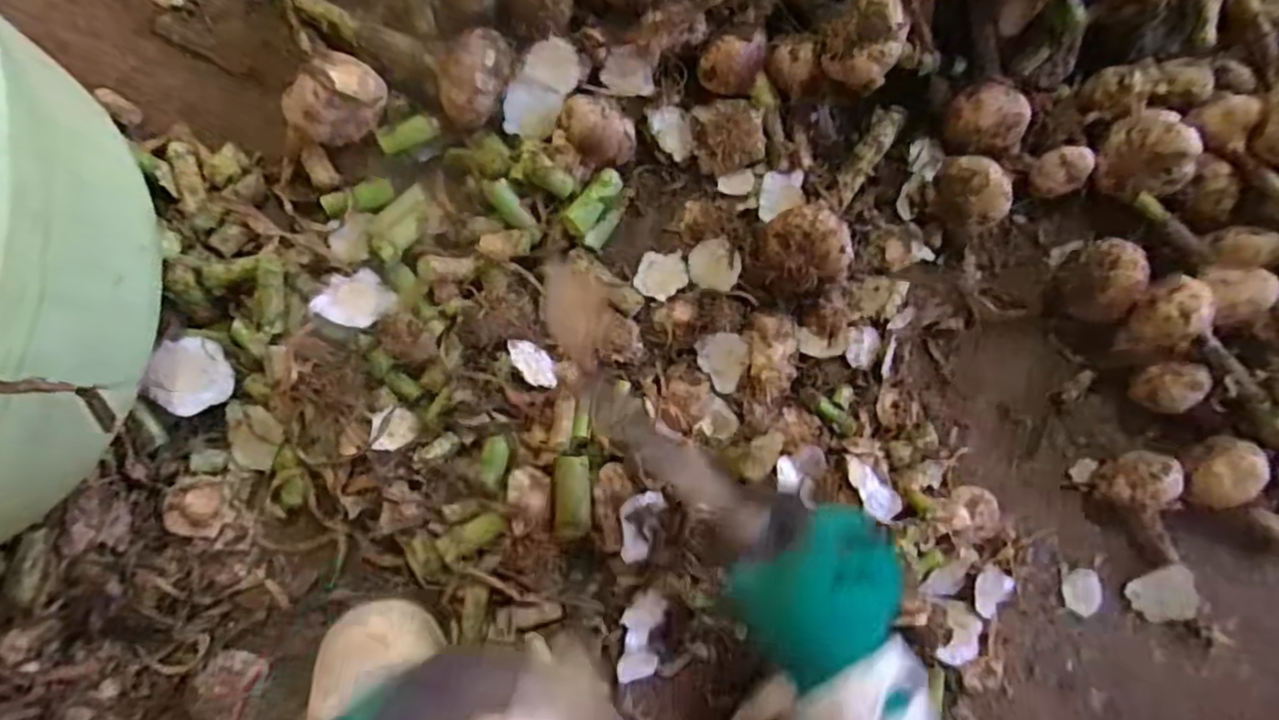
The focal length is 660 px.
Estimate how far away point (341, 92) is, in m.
0.422
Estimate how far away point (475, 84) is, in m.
0.433
